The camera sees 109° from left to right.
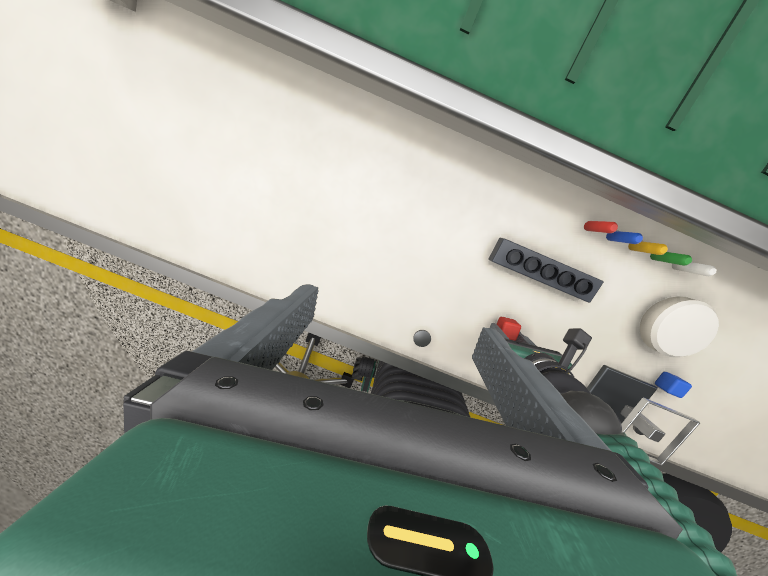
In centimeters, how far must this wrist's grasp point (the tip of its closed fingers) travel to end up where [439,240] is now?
41.0

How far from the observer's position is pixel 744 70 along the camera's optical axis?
0.401m

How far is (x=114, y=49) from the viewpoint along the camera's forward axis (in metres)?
0.501

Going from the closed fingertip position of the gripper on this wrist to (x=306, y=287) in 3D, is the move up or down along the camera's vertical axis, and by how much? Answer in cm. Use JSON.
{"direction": "up", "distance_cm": 2.4}

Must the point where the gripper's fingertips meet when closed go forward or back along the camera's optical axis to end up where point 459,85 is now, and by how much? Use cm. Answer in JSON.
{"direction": "forward", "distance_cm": 18.5}

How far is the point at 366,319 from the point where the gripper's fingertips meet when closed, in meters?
0.437

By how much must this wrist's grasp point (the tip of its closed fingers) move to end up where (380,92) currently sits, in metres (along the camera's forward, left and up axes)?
(0.224, 0.014, 0.315)

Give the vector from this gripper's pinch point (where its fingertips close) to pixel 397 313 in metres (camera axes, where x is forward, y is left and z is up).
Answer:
(0.424, -0.021, -0.033)

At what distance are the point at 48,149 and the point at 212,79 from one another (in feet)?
1.246

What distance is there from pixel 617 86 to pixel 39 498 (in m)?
3.763

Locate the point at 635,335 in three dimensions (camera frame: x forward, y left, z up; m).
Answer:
(0.593, -0.544, -0.103)

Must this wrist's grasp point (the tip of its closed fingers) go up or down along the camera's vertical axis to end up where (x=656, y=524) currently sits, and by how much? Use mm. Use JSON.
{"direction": "down", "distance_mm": 24}

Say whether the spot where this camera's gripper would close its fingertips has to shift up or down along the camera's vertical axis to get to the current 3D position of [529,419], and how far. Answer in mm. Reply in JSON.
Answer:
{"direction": "down", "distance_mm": 30}

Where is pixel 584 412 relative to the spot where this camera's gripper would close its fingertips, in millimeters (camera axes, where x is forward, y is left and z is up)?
(132, -223, -120)

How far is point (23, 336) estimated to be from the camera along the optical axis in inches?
64.61

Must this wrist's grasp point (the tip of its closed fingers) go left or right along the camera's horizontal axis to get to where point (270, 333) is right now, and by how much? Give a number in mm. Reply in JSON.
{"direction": "left", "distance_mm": 55}

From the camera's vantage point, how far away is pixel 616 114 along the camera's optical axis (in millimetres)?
423

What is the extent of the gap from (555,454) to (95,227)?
865mm

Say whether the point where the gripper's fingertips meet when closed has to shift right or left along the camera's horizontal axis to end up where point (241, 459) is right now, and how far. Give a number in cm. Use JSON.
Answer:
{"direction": "left", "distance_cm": 3.3}

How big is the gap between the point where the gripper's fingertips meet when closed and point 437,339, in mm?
459
